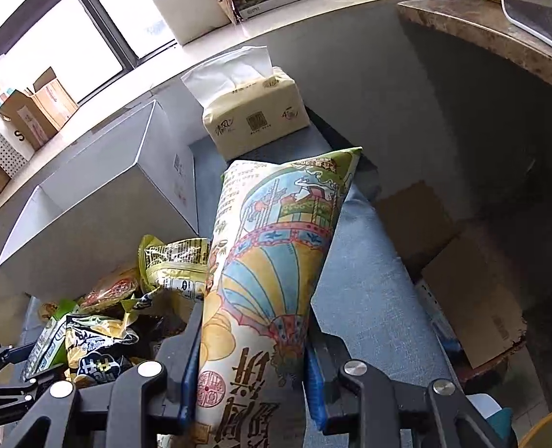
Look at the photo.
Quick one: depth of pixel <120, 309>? Roughly 25.7 centimeters.
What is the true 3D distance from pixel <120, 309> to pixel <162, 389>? About 22.9 centimeters apart.
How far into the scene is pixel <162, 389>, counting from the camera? It's 6.6 centimeters away.
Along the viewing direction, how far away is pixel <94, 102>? About 72.5 centimeters from the camera.
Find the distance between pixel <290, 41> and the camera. Its depth is about 43.7 centimeters.
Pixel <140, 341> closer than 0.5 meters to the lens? Yes
